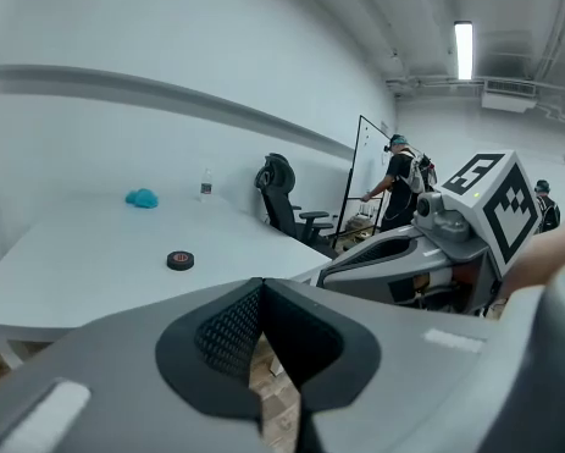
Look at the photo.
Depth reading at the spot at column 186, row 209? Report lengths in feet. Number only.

2.9

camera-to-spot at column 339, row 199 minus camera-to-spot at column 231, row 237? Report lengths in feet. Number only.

6.5

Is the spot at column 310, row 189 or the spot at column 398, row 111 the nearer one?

spot at column 310, row 189

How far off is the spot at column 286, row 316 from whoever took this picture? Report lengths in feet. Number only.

0.3

